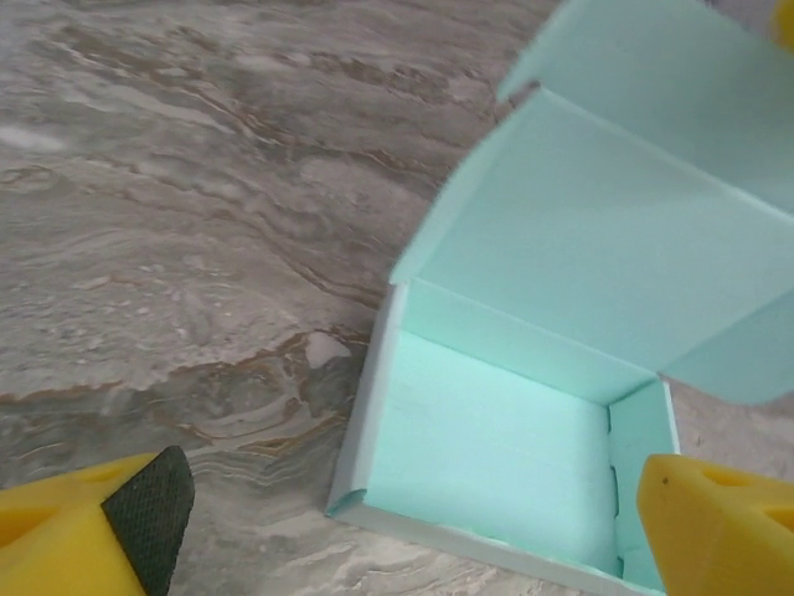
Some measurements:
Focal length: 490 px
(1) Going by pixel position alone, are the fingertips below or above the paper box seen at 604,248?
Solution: Below
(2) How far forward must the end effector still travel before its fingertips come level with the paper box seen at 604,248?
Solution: Approx. 11.7 centimeters
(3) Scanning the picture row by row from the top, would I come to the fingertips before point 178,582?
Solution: Yes
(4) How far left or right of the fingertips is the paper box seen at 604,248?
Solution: Right by 7.8 centimeters
